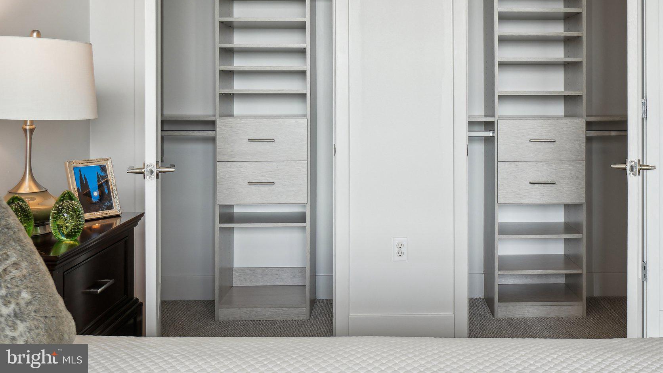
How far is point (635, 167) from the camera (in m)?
2.272
